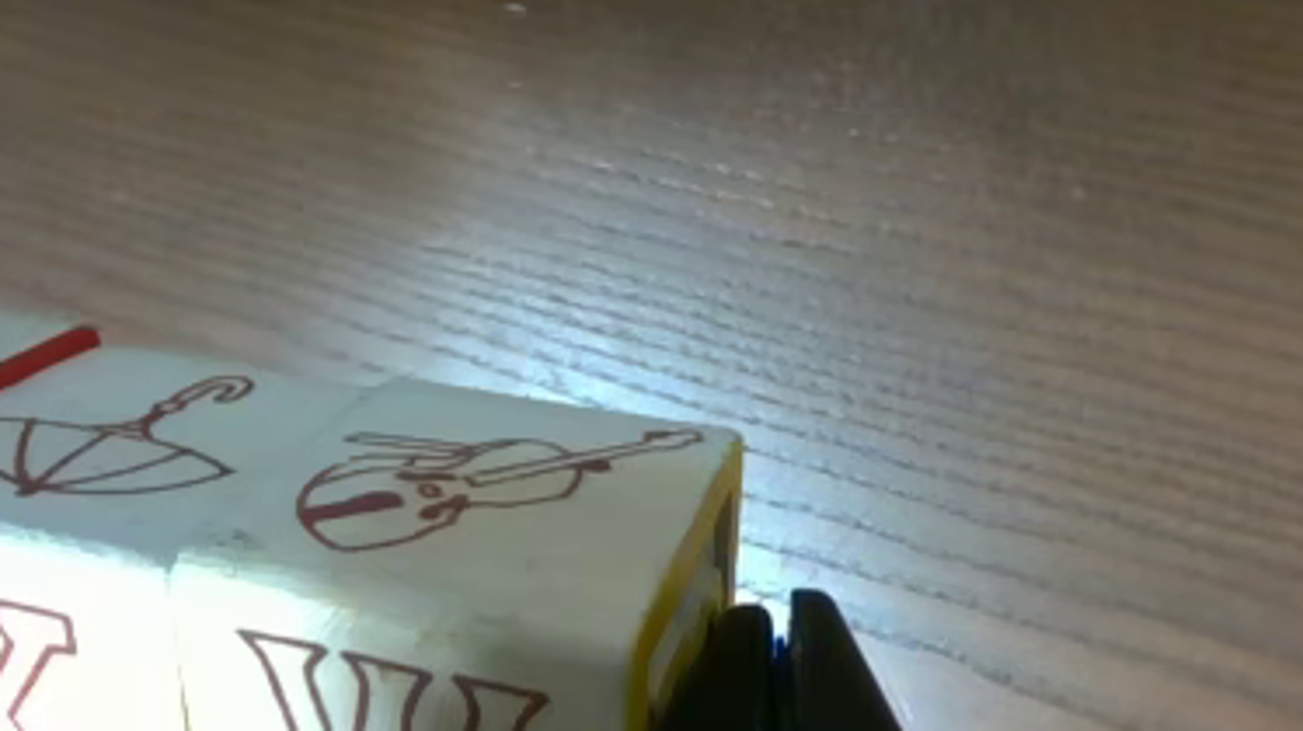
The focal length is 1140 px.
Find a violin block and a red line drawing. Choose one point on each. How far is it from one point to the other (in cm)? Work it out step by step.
Violin block: at (451, 603), depth ~ 7.7 cm
Red line drawing: at (381, 499), depth ~ 8.9 cm
Offset in the image plane ~ 1.0 cm
Depth offset = 8.9 - 7.7 = 1.2 cm
Total distance = sqrt(offset in the image plane**2 + depth offset**2) = sqrt(1.0**2 + 1.2**2) = 1.6 cm
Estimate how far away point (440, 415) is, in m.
0.102
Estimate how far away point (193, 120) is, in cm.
21.9
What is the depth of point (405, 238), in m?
0.217
